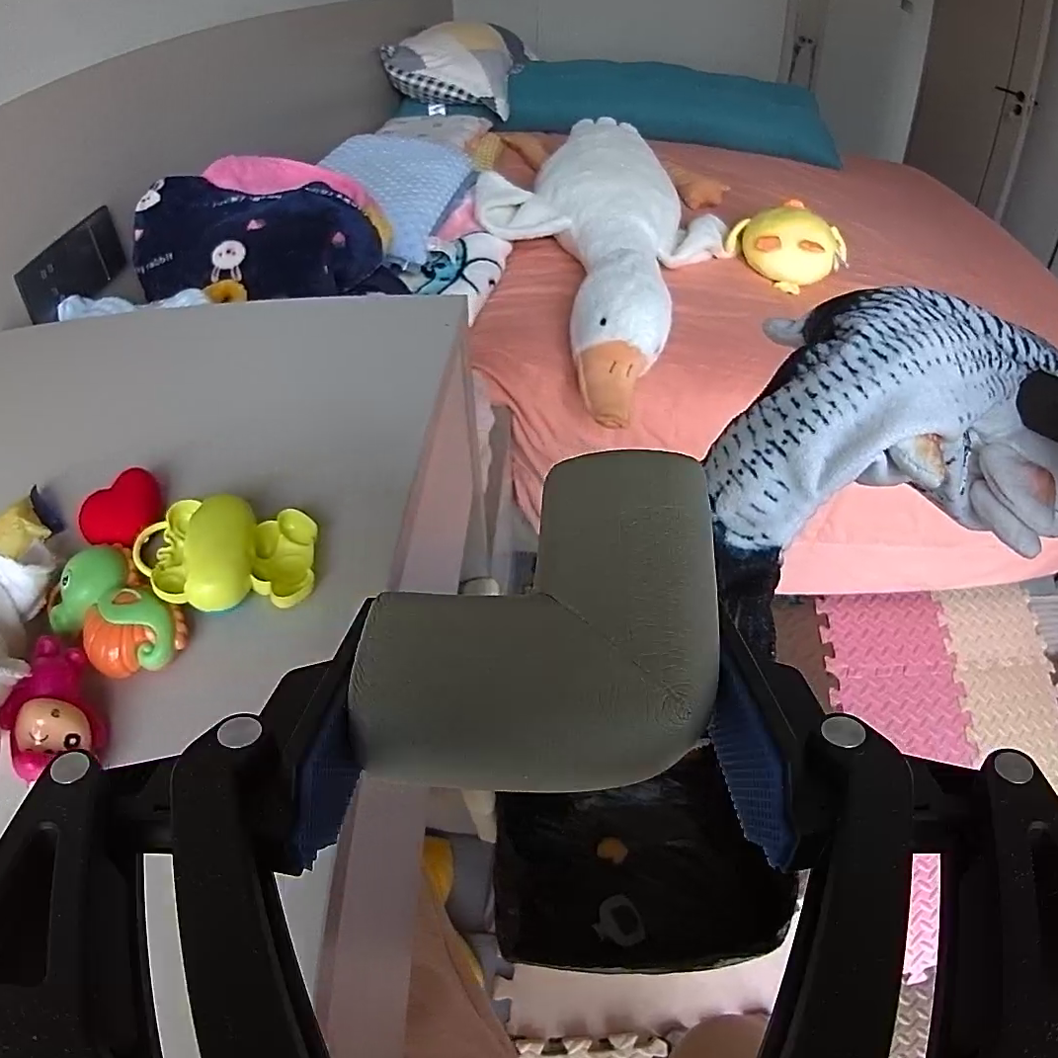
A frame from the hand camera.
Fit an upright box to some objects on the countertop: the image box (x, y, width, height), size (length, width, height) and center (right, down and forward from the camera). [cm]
- green seahorse toy: [49, 545, 138, 134], [6.6, 4.5, 2.9], [-17.0, 4.3, 21.1] cm
- yellow-green plastic toy: [132, 494, 187, 118], [8.3, 5.1, 3.4], [-13.0, 1.5, 23.1] cm

